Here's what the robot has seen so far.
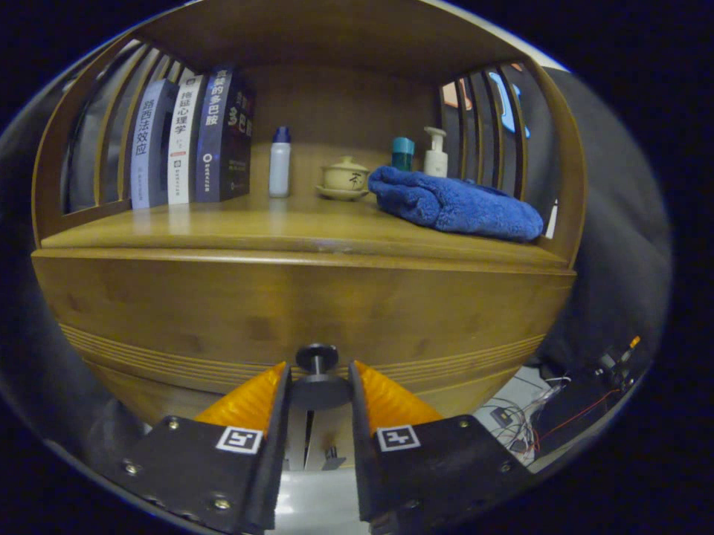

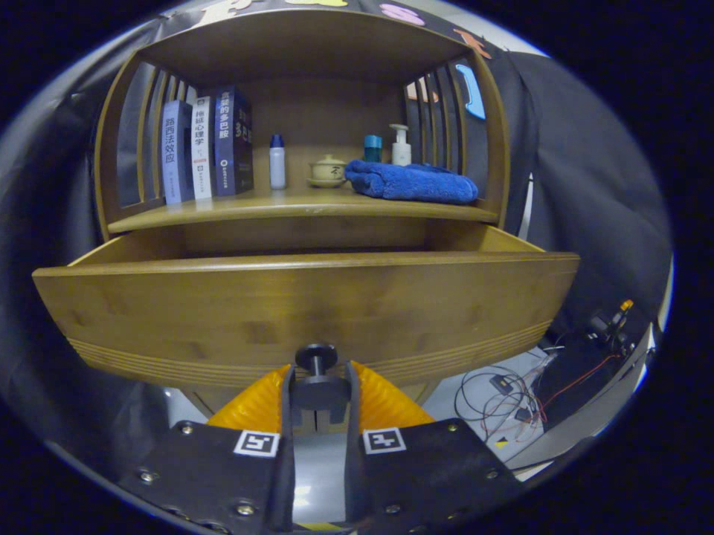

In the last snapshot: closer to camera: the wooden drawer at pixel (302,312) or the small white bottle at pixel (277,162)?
The wooden drawer
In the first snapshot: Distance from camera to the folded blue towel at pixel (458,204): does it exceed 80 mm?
Yes
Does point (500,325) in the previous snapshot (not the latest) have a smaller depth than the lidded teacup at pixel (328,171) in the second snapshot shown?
Yes
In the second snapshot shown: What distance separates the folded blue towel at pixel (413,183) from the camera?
305 mm
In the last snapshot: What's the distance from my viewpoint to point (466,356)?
193 mm
